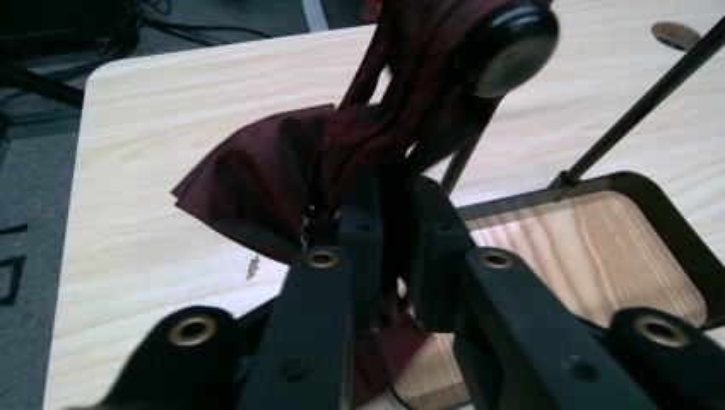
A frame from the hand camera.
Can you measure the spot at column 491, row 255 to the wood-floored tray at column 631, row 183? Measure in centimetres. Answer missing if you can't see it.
22.3
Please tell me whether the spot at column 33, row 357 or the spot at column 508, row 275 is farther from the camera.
spot at column 33, row 357
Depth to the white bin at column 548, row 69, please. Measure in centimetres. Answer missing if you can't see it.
missing
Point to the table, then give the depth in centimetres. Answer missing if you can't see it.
column 154, row 120, 28.4 cm
